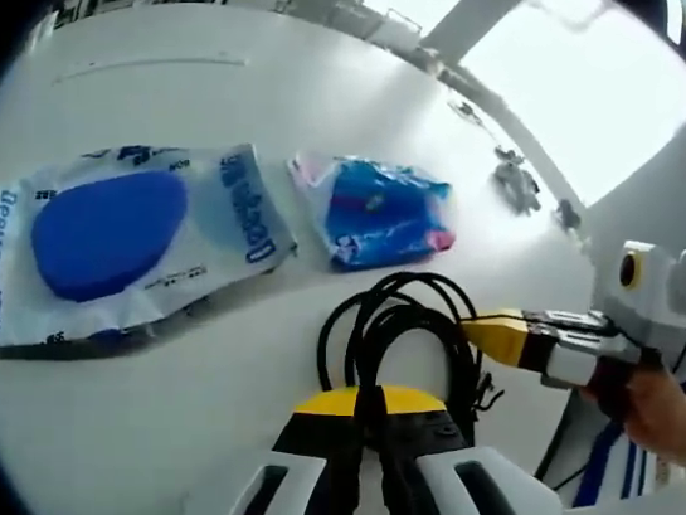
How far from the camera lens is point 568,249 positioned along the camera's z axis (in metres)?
0.661

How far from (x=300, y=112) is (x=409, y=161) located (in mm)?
144

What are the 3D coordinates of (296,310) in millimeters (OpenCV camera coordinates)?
(-26, 29, 144)

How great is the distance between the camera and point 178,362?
3.95 inches

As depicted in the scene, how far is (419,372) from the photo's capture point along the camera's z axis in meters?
0.159

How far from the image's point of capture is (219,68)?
24.1 cm

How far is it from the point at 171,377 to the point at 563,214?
4.376ft

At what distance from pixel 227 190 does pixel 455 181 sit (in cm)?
31.5

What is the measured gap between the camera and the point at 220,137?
0.604 feet

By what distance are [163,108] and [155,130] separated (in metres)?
0.036

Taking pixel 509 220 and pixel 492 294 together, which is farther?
pixel 509 220

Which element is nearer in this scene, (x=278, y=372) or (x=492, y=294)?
(x=278, y=372)

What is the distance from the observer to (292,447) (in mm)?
62

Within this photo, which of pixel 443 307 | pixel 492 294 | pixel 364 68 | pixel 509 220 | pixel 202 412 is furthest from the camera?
pixel 364 68

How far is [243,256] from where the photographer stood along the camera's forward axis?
0.417ft

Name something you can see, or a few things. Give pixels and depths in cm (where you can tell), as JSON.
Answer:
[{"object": "white desk", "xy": [248, 101], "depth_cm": 22.6}, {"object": "looped black cable", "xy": [393, 321]}]

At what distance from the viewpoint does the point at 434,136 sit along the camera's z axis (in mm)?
422

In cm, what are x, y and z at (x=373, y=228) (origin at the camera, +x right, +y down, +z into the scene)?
(2.2, -2.1, 19.7)
